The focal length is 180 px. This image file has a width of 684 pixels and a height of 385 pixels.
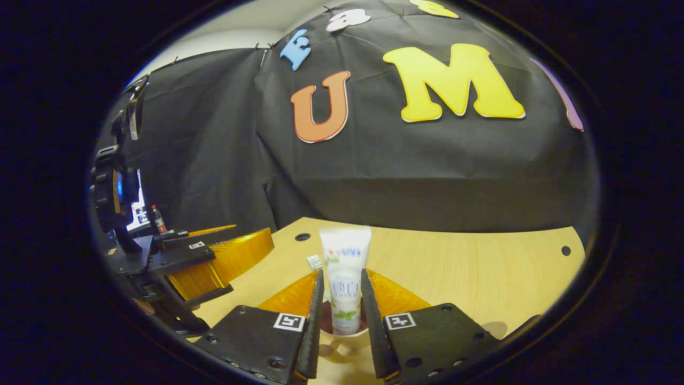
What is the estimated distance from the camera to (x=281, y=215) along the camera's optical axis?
0.818 metres

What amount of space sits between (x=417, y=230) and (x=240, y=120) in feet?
3.170

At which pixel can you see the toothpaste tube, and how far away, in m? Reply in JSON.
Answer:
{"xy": [344, 278], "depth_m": 0.126}

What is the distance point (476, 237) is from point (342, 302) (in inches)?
16.43

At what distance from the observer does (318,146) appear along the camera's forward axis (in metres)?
0.583

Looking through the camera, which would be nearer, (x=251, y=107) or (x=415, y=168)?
(x=415, y=168)

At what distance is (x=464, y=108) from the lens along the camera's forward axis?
10.97 inches

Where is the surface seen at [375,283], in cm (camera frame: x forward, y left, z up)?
(10.5, -2.3, -6.9)

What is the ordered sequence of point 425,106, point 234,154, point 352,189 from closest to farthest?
point 425,106 < point 352,189 < point 234,154

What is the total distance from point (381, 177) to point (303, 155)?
12.99 inches

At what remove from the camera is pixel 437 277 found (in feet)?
0.863

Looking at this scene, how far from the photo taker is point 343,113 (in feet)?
1.618

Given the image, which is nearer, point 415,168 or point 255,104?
point 415,168

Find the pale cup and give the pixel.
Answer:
[342,342]

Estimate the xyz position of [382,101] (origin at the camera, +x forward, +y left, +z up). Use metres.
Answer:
(0.411, -0.113, 0.310)

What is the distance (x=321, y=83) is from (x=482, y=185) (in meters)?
0.655

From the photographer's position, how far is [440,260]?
0.308 meters

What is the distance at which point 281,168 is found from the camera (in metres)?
0.731

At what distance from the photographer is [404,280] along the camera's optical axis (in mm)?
280
